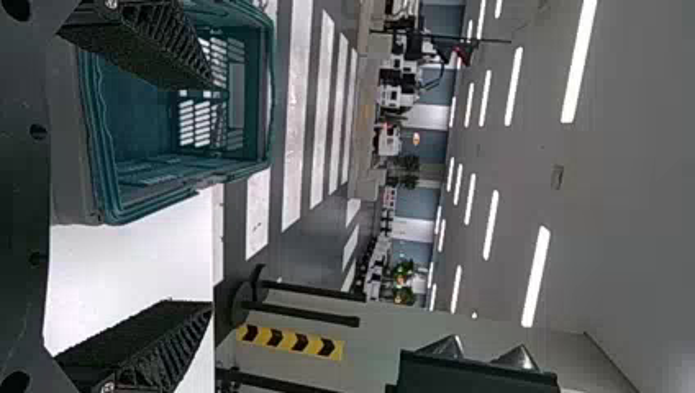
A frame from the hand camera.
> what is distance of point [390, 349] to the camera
about 252.7 centimetres
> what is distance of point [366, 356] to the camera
about 247.5 centimetres
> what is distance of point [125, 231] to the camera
about 46.6 centimetres
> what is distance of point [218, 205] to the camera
about 216.2 centimetres
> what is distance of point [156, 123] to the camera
about 49.4 centimetres
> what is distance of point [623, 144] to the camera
about 268.9 centimetres
